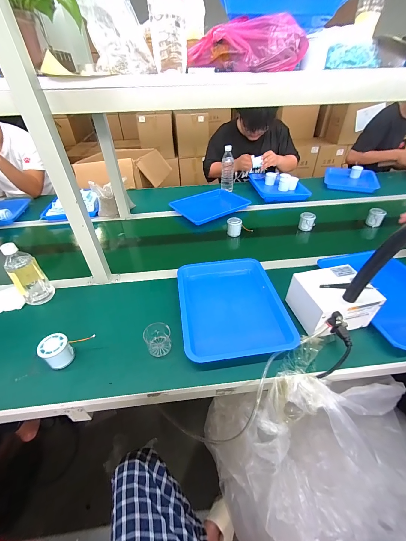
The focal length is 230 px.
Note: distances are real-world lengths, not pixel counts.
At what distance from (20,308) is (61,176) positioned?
0.40 metres

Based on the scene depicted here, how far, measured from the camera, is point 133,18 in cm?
53.7

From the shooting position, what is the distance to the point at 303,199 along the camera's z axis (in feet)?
3.84

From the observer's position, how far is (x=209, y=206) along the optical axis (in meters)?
1.16

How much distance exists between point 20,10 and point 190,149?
2.23 meters

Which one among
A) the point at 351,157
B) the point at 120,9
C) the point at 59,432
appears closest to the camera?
the point at 120,9

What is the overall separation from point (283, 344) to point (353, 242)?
2.376 feet

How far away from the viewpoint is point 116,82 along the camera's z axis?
49.9 cm

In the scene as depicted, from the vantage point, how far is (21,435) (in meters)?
0.91

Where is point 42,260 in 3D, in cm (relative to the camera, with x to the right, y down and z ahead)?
(-99.5, -6.4, 145.0)

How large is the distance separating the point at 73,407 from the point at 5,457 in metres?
0.86

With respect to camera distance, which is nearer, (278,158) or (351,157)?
(278,158)

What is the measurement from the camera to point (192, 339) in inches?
21.77

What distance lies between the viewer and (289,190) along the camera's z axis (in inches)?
48.68

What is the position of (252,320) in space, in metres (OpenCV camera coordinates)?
(0.131, 0.132, 0.617)

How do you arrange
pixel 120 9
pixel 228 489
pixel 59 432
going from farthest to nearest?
pixel 59 432
pixel 228 489
pixel 120 9

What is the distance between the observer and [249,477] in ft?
1.63

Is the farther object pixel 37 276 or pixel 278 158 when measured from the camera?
pixel 278 158

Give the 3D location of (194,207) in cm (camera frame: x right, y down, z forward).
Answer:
(-4.1, -30.6, 113.5)

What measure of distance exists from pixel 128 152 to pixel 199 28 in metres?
1.03

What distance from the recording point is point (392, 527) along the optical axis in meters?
0.51

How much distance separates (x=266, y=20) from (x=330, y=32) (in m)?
0.20

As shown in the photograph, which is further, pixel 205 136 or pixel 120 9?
pixel 205 136
